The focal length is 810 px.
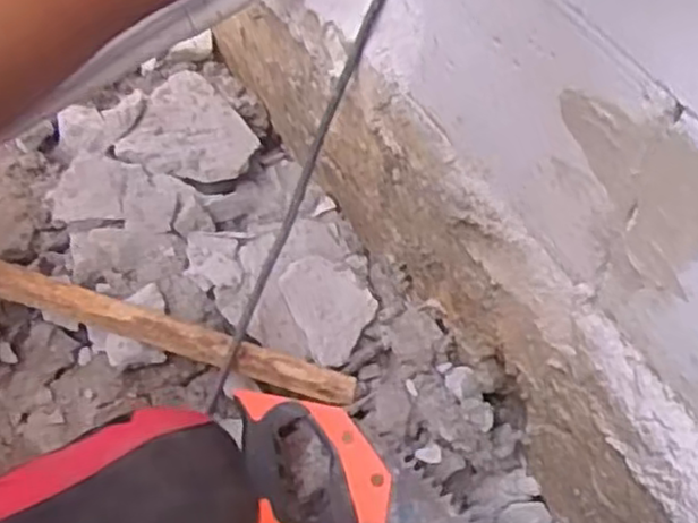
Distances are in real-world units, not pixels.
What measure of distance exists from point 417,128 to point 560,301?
0.589ft

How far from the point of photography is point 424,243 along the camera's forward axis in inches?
27.86

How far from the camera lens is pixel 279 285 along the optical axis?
2.539ft

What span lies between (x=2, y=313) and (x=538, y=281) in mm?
490

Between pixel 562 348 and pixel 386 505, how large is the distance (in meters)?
0.197

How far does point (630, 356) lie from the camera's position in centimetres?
53.4

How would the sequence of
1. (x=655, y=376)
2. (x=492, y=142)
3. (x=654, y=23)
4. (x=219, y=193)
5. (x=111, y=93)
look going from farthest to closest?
(x=111, y=93) → (x=219, y=193) → (x=492, y=142) → (x=655, y=376) → (x=654, y=23)

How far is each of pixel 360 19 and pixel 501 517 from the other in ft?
1.514

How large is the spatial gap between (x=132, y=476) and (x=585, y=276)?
1.040 ft

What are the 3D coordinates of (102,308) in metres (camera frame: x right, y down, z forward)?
(-0.221, 0.042, 0.719)

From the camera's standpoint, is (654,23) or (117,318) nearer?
(654,23)

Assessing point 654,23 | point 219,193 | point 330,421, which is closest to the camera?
point 654,23

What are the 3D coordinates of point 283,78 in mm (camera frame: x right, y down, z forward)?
(-67, -189, 836)

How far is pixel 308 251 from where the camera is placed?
31.85 inches

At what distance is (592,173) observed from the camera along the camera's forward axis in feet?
1.597

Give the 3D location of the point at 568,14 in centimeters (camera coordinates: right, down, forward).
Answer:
(11.6, -13.2, 43.6)

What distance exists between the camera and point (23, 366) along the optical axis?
748 millimetres

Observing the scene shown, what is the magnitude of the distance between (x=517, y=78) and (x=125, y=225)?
45.8cm

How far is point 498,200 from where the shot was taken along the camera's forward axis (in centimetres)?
60.2

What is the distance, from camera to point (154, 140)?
85.2 cm

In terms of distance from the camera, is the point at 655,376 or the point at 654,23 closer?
the point at 654,23

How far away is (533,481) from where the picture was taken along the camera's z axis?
73.7 cm

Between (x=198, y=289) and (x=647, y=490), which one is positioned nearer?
(x=647, y=490)
